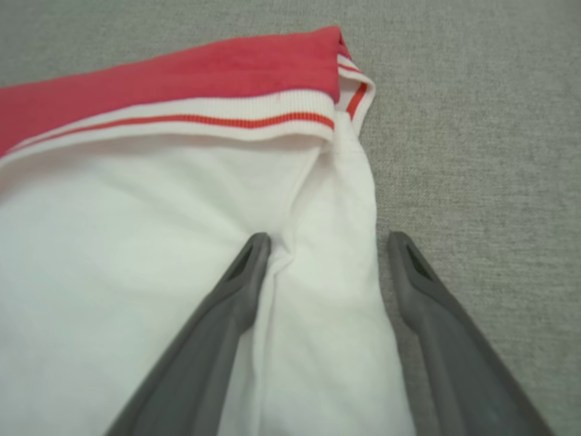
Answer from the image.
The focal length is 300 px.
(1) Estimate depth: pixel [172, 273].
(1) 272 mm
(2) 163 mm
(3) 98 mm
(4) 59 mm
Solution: (3)
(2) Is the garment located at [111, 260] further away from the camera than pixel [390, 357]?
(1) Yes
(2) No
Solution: (1)
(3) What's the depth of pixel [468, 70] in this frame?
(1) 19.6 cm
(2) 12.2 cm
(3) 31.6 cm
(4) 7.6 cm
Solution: (2)
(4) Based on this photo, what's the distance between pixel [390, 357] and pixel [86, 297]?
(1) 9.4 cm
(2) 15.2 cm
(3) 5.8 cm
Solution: (1)
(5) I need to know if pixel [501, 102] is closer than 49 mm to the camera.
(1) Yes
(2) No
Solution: (2)
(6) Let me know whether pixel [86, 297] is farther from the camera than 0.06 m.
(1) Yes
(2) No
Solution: (1)
